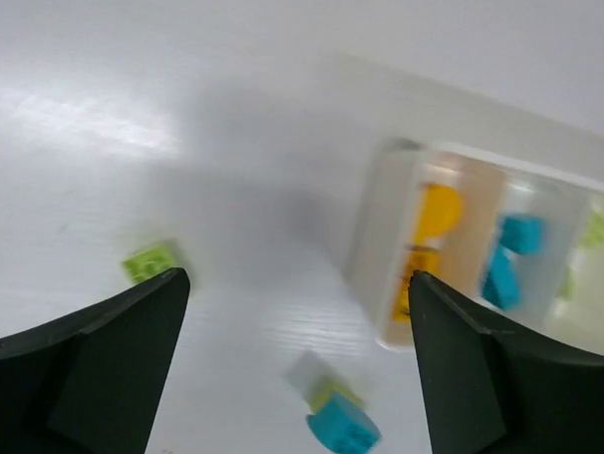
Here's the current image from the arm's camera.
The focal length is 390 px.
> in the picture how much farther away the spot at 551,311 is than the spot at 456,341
22.9 cm
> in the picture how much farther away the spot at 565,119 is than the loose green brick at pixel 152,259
8.6 cm
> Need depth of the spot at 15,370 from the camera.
6.1 cm
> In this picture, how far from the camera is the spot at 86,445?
8.1 cm
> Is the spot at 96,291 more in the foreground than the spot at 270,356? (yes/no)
yes
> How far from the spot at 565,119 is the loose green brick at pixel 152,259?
38.6 cm
